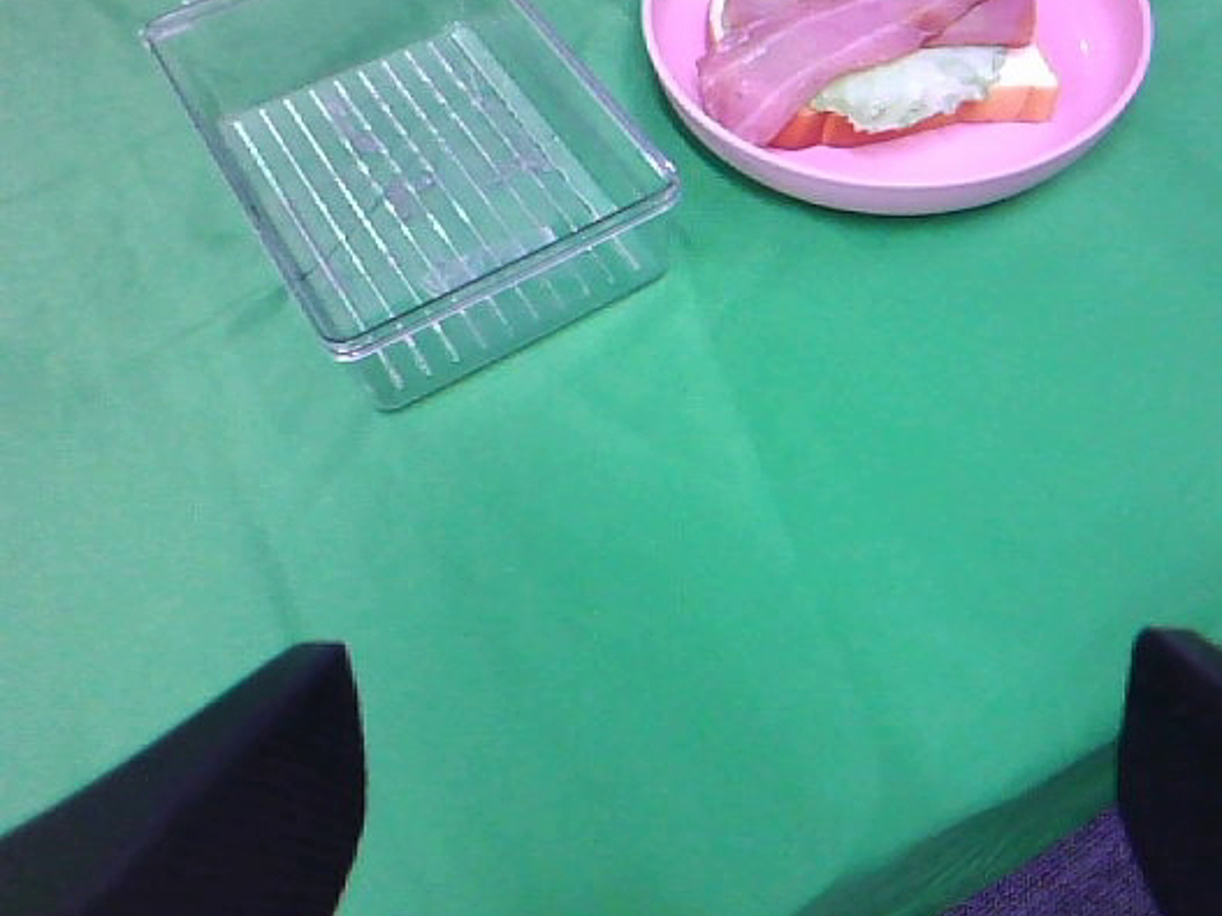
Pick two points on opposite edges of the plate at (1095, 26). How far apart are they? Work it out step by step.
Physical span: about 19.9 cm
Edge pixels: (652, 61), (1146, 61)
Apparent span = 1146 - 652 = 494 px
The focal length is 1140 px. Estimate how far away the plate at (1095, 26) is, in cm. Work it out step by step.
Depth = focal length * physical span / apparent span = 1140 * 19.9 / 494 = 45.9 cm
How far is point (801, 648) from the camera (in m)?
0.364
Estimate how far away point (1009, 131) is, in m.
0.475
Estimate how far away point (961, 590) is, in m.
0.375
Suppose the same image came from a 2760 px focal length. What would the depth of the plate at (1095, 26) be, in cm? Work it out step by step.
Depth = focal length * physical span / apparent span = 2760 * 19.9 / 494 = 111.2 cm
